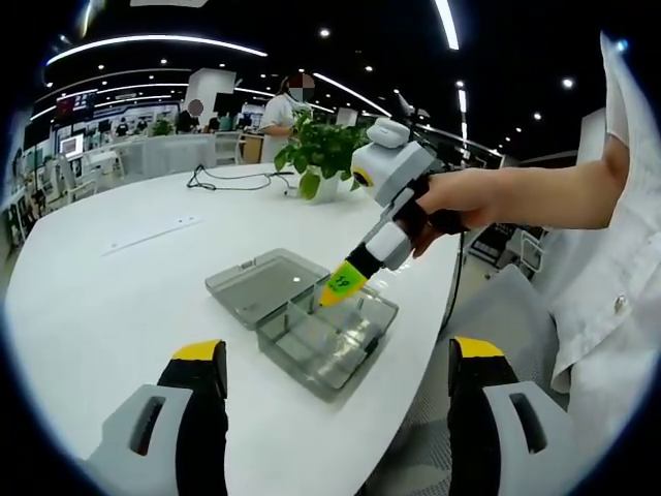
**Question:** The surface at (490,313) is how far from the camera? A rough figure will do.
**Answer:** 26 cm

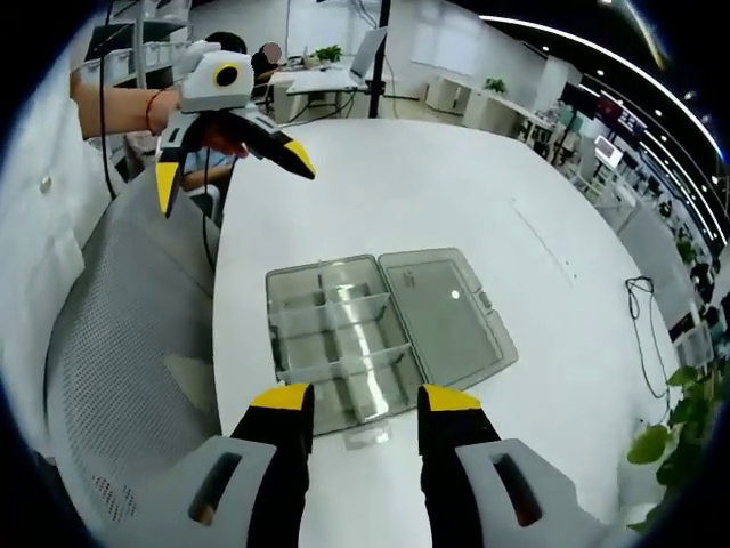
**Question:** The surface at (370,403) is how far from the camera? A rough figure will do.
**Answer:** 21 cm

